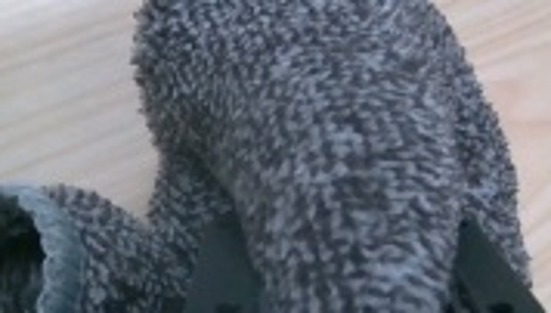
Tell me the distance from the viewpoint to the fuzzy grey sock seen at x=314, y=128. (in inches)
The distance between the lens and the fuzzy grey sock seen at x=314, y=128 is 3 in.
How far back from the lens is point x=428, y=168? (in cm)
Point x=428, y=168 appears at a camera distance of 8 cm.
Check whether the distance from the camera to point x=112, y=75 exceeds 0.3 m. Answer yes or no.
no
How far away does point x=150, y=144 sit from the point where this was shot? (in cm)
Point x=150, y=144 is at a depth of 16 cm.
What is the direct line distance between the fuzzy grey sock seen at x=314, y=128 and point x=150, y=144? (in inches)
The distance of the fuzzy grey sock seen at x=314, y=128 from point x=150, y=144 is about 3 in.
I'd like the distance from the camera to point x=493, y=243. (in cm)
The distance between the lens and point x=493, y=243 is 9 cm.
